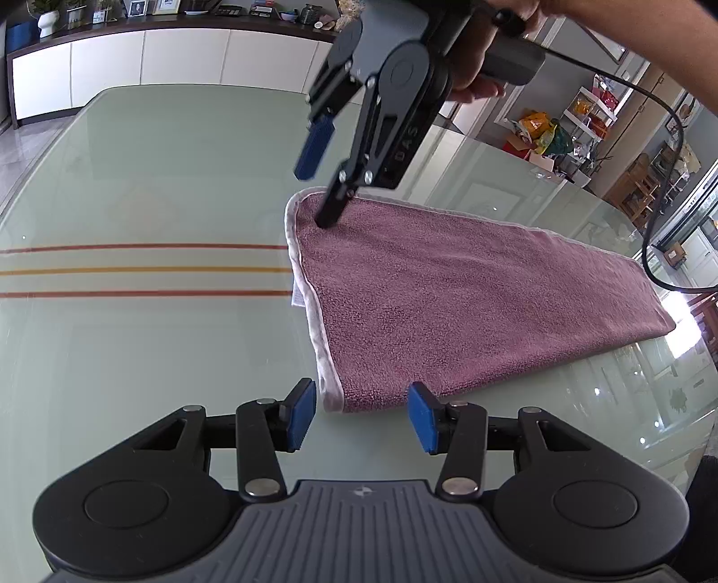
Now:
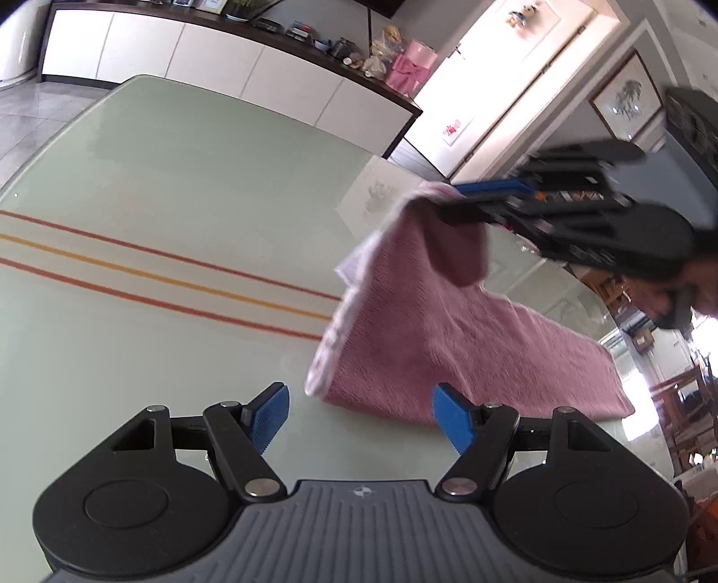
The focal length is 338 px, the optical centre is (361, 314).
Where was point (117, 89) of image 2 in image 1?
[83, 111]
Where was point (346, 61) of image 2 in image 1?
[317, 25]
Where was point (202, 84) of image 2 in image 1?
[178, 82]
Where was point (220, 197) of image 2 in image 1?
[199, 182]
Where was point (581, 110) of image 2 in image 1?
[568, 29]
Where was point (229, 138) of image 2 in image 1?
[201, 124]
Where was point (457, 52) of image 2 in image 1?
out of view
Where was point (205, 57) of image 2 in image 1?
[174, 55]
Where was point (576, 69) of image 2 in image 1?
out of view
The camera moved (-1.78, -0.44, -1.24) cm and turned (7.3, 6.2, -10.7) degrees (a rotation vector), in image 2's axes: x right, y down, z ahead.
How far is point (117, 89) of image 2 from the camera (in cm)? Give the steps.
Same point in image 1: (83, 111)
Lens distortion: too large to triangulate
Depth by eye ≈ 22.5 cm
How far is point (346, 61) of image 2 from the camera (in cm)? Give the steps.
Same point in image 1: (317, 25)
Lens distortion: too large to triangulate
Depth by eye ≈ 125.9 cm
